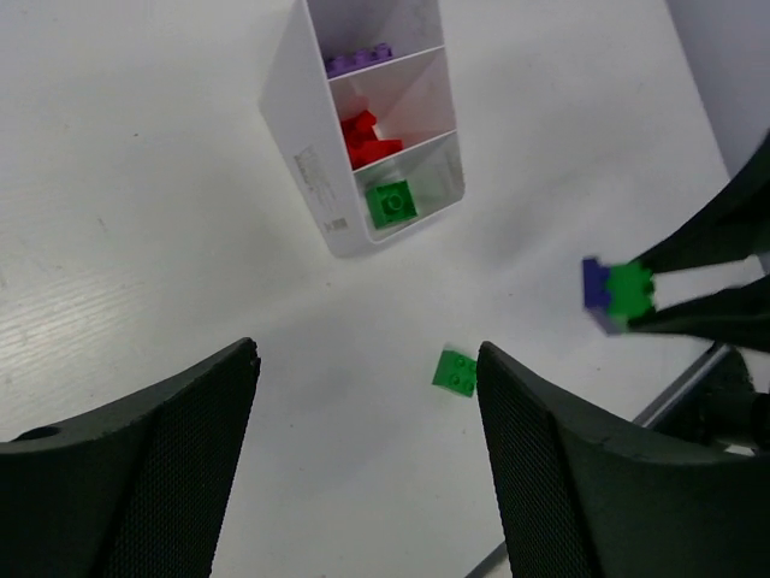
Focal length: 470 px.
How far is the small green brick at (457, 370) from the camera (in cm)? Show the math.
True size: about 3.2 cm
Edge pixels: (451, 390), (463, 355)
Apparent size = sqrt((463 - 451)^2 + (390 - 355)^2) = 37 px
Distance = focal length * true size / apparent size = 470 * 3.2 / 37 = 40.6 cm
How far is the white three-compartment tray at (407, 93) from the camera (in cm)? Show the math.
True size: about 13.4 cm
Edge pixels: (274, 135), (452, 108)
Apparent size = sqrt((452 - 274)^2 + (135 - 108)^2) = 180 px
Distance = focal length * true size / apparent size = 470 * 13.4 / 180 = 35.0 cm
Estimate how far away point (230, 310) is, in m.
0.342
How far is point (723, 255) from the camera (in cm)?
26.0
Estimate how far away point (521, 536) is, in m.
0.099
